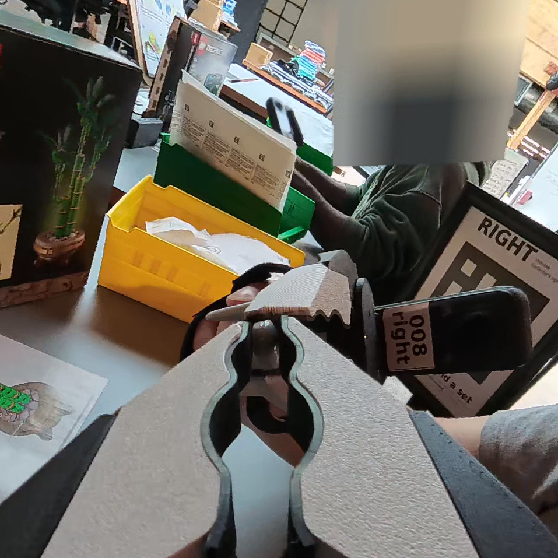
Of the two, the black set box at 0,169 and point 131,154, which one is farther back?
Point 131,154 is farther.
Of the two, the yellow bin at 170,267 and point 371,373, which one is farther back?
The yellow bin at 170,267 is farther.
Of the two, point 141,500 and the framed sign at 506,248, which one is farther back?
The framed sign at 506,248 is farther.
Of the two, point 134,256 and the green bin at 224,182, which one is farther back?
The green bin at 224,182 is farther.
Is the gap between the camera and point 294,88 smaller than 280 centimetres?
No
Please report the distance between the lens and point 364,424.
It's roughly 0.088 metres from the lens.
